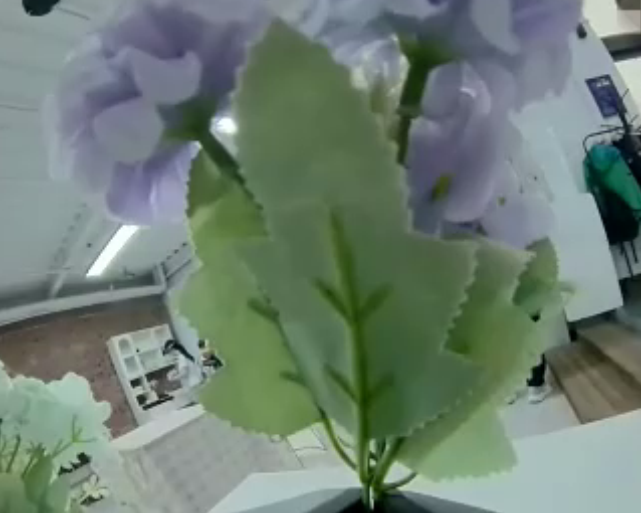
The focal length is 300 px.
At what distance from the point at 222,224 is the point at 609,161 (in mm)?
3376

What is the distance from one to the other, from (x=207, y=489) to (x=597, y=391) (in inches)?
82.04

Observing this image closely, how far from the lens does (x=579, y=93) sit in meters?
2.403

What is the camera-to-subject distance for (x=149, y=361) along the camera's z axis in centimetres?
442.9

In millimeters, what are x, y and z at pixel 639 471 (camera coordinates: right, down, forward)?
(275, 167, 128)

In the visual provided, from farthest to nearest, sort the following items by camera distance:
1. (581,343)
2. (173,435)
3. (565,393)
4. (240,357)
(581,343), (565,393), (173,435), (240,357)

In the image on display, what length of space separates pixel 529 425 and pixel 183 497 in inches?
73.36

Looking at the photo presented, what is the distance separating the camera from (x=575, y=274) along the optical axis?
81.12 inches

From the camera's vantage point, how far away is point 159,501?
39.08 inches

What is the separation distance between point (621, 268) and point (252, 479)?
10.760 feet

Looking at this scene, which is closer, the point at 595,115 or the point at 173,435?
the point at 173,435

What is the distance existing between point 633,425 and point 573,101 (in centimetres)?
359.4

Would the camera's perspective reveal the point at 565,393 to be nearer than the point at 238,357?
No

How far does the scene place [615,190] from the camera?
204.8 cm

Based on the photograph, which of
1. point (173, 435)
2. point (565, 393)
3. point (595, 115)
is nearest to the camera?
point (173, 435)

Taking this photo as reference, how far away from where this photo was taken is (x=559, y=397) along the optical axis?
1.397m

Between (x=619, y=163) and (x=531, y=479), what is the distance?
3.196m

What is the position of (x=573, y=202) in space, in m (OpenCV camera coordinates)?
(2.094, -0.599, 2.129)

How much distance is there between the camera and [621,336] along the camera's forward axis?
1443mm

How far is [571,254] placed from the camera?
2.097m

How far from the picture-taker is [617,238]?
6.688 feet

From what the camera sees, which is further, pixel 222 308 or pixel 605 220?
pixel 605 220

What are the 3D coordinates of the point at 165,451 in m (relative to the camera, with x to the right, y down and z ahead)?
(-0.676, 0.749, 1.043)
